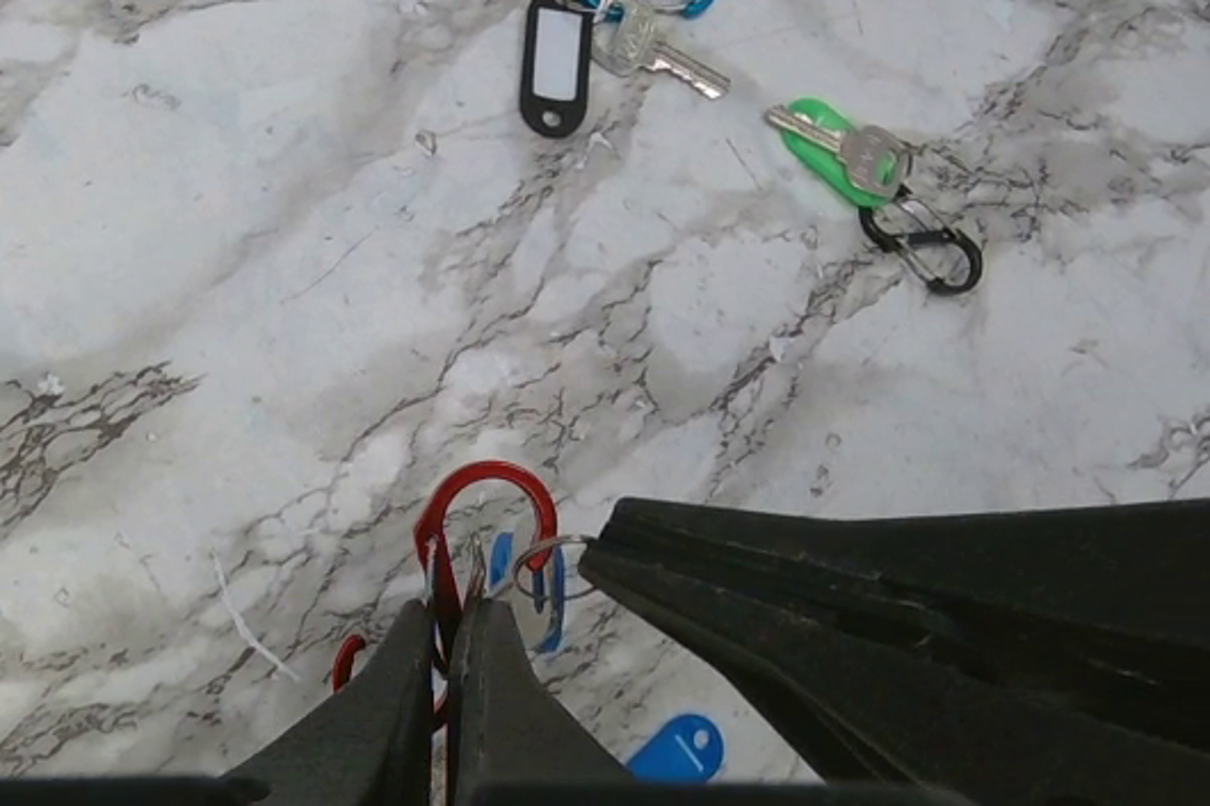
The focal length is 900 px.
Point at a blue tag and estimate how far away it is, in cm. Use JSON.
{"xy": [683, 754], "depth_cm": 27.6}
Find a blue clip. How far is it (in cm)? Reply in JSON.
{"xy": [688, 7], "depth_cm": 30.3}
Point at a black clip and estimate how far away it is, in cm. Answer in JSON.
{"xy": [937, 234], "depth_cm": 32.2}
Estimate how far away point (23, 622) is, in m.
0.231
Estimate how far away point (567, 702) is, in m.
0.270
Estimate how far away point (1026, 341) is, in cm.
33.4
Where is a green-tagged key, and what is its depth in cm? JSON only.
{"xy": [861, 160], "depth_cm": 31.2}
